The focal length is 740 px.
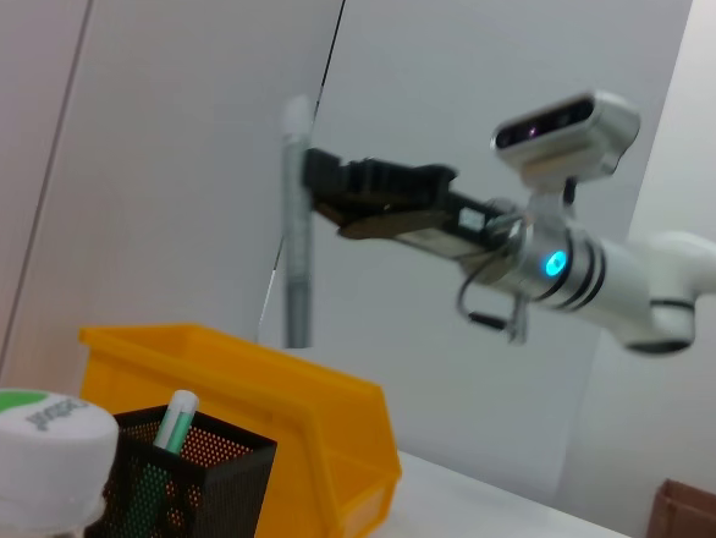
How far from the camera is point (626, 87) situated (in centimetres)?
87.2

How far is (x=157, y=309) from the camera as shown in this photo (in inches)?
29.19

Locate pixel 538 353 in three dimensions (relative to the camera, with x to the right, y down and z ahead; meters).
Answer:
(0.213, 0.100, 0.879)

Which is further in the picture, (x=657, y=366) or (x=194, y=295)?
(x=657, y=366)

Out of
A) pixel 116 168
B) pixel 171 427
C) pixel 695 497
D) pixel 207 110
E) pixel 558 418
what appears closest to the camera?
pixel 171 427

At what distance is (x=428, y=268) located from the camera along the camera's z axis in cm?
91.5

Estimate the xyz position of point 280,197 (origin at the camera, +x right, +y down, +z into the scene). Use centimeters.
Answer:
(-9.7, -8.9, 92.7)

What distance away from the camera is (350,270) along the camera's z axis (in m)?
0.941

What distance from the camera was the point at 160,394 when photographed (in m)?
0.503

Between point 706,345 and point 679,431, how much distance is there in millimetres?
314

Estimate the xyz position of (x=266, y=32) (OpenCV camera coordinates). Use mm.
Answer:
(-97, -252, 797)

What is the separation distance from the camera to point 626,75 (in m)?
0.872

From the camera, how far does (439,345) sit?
90.8 cm

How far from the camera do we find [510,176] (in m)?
0.896

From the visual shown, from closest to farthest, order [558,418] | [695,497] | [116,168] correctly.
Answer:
[116,168] → [558,418] → [695,497]

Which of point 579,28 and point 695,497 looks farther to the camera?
point 695,497

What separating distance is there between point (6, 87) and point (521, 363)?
616mm

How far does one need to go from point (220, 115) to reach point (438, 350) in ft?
1.246

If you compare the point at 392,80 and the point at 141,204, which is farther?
the point at 392,80

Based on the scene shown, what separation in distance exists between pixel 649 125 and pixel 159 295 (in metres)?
0.578

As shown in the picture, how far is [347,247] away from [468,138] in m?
0.201

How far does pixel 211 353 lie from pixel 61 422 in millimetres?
485

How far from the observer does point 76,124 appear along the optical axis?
0.578 metres
